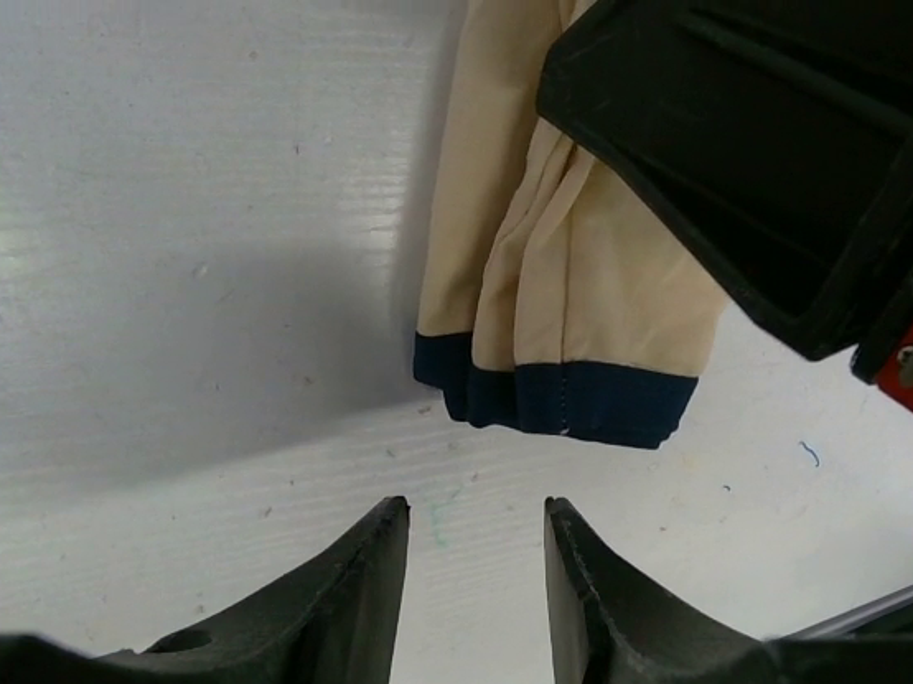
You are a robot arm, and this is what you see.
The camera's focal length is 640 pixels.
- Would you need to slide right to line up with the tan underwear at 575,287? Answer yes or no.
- Yes.
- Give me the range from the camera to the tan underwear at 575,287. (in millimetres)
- 140 millimetres.
